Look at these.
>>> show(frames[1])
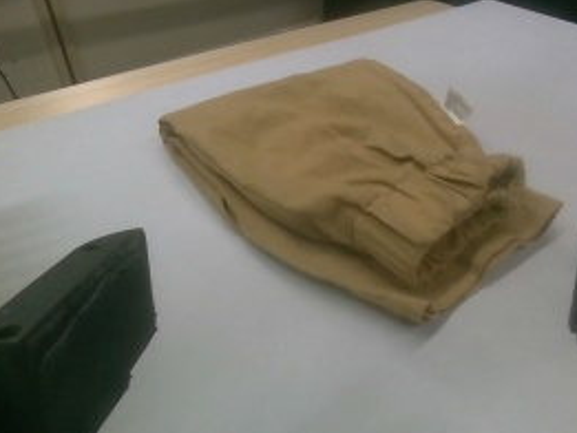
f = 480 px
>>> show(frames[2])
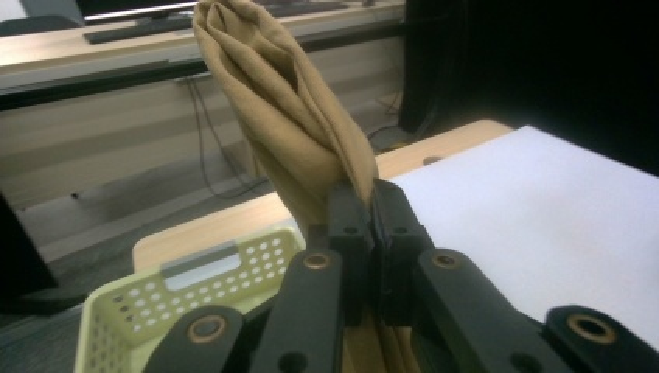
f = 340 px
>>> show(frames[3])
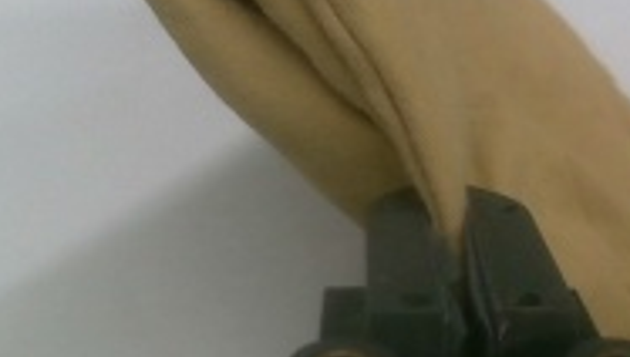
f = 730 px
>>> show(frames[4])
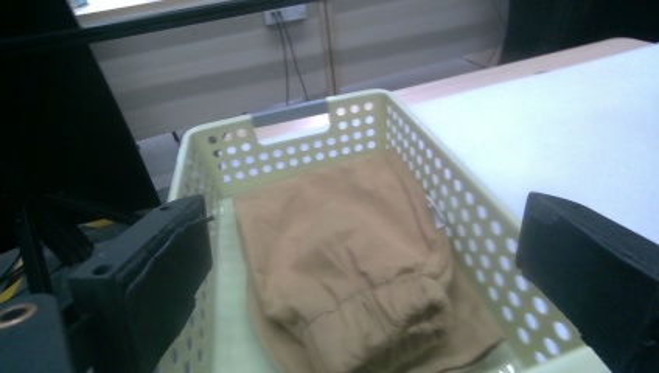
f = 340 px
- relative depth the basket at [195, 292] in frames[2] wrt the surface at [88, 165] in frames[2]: -0.901 m
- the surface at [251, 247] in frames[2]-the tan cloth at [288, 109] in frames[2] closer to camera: the tan cloth at [288, 109] in frames[2]
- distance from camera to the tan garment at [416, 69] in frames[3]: 0.109 m
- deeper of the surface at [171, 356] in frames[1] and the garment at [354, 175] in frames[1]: the garment at [354, 175] in frames[1]
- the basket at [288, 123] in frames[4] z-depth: 0.364 m
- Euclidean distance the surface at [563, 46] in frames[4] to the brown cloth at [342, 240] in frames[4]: 1.554 m
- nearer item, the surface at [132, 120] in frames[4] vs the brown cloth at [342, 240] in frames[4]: the brown cloth at [342, 240] in frames[4]
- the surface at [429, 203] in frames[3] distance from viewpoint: 0.104 m
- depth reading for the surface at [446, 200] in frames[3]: 0.103 m
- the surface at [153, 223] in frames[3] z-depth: 0.196 m
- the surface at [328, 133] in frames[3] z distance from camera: 0.117 m
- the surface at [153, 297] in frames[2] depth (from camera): 0.345 m
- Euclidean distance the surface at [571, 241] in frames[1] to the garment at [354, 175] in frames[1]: 0.126 m
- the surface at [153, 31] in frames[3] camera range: 0.239 m
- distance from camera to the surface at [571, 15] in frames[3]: 0.289 m
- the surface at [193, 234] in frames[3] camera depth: 0.196 m
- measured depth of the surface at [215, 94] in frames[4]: 1.404 m
